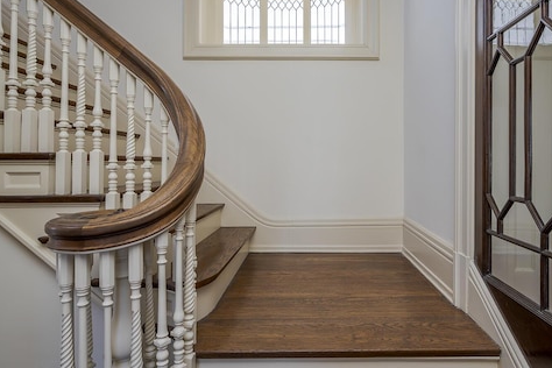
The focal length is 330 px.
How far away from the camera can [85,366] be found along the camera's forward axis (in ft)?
3.33

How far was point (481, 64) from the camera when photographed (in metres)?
1.23

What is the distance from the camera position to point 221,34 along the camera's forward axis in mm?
2689

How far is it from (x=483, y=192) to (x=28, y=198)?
72.5 inches

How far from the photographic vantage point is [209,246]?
1958 millimetres

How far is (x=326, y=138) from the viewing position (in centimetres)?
244

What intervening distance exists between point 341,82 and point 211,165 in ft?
3.77

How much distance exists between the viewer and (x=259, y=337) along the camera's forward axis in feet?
4.24

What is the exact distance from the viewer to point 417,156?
202cm

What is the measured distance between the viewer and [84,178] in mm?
1546

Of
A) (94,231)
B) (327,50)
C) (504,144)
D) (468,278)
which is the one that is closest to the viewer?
(94,231)

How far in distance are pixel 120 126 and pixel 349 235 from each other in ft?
5.93

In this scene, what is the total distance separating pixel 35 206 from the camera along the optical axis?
1518 mm

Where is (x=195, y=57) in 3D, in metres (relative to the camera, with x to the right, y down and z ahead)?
(-0.58, -0.94, 2.49)

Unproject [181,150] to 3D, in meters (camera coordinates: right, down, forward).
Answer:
(-0.31, -0.11, 1.16)

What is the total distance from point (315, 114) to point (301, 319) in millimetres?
1495

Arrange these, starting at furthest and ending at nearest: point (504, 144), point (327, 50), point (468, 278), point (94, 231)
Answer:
point (327, 50), point (468, 278), point (504, 144), point (94, 231)

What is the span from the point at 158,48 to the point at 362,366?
2.41m

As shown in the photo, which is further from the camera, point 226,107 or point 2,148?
point 226,107

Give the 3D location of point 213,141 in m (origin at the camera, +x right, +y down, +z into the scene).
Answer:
(-0.45, -0.32, 2.53)

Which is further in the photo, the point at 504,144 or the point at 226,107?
the point at 226,107

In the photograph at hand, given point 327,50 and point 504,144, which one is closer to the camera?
point 504,144

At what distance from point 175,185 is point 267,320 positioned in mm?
705
